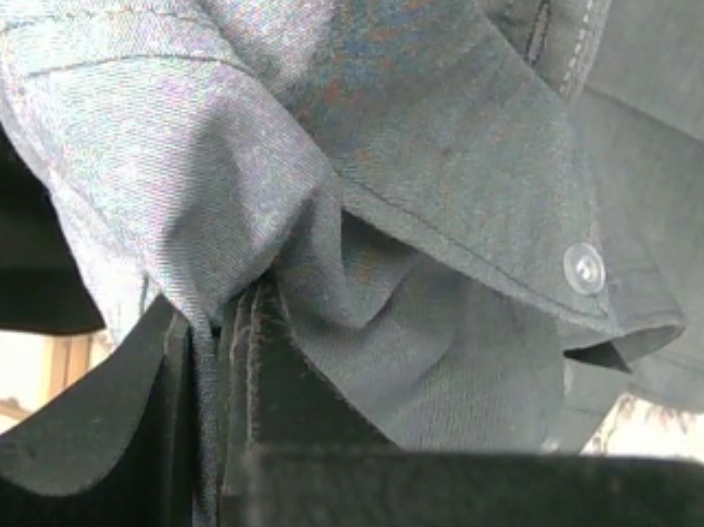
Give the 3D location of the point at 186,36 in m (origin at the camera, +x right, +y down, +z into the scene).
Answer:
(-0.022, -0.031, 0.112)

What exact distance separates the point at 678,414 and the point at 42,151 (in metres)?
0.456

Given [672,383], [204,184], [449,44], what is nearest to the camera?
[204,184]

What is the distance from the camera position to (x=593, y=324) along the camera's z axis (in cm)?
19.6

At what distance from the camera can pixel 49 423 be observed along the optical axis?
0.082 meters

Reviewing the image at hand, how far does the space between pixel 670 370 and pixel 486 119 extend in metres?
0.375

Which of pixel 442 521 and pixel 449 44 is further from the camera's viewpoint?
pixel 449 44

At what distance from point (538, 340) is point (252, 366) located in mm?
140

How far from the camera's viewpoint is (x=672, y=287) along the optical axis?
0.457m

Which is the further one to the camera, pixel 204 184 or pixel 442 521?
pixel 204 184

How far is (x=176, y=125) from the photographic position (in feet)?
0.359

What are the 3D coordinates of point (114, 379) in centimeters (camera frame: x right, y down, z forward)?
(-2.7, 1.3, 9.5)

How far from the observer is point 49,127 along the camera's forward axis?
0.117m

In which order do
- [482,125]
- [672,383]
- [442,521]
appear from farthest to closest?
[672,383] > [482,125] > [442,521]

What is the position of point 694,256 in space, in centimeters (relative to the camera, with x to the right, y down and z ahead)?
(17.0, -0.4, 45.1)

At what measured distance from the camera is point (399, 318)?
17.7 cm

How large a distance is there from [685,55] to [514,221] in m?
0.308

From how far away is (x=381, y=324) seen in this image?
172mm

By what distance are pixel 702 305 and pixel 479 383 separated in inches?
11.74

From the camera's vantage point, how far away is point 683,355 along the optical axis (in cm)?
49.2

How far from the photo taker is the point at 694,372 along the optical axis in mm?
496

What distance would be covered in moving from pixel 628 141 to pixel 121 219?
0.390 m

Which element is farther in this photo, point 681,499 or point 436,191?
point 436,191
